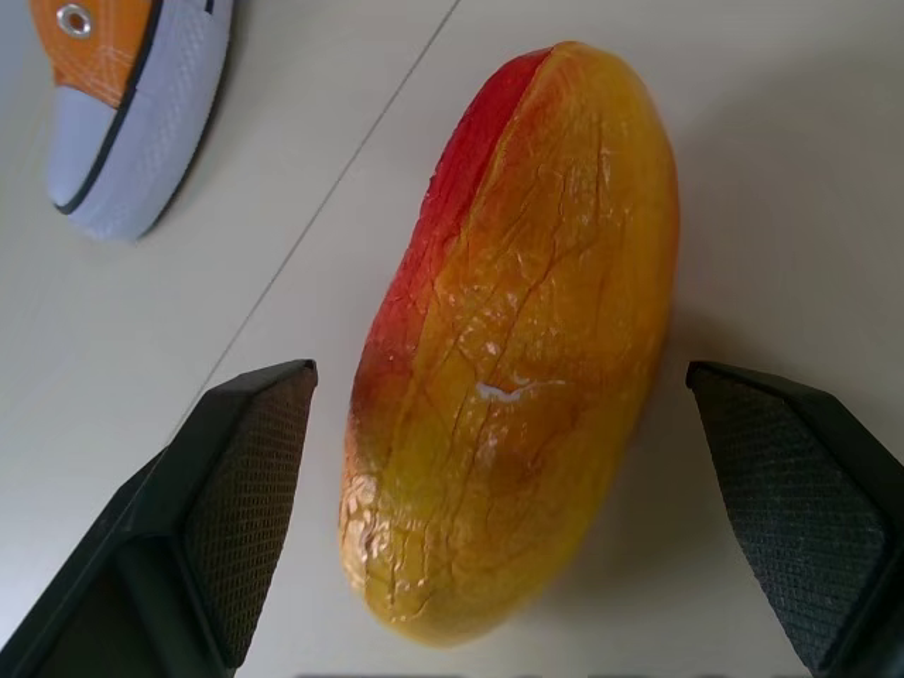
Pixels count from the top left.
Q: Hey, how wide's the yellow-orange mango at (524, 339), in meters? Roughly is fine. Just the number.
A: 0.05
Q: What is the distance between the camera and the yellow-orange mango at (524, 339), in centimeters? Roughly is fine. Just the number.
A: 8
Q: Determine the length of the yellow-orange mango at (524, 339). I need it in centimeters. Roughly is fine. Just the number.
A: 10
